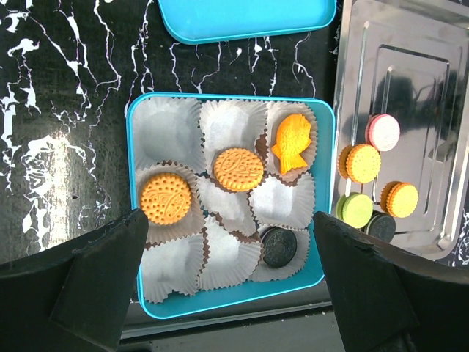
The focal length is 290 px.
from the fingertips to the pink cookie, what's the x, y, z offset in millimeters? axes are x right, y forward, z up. (187, 205, 76)
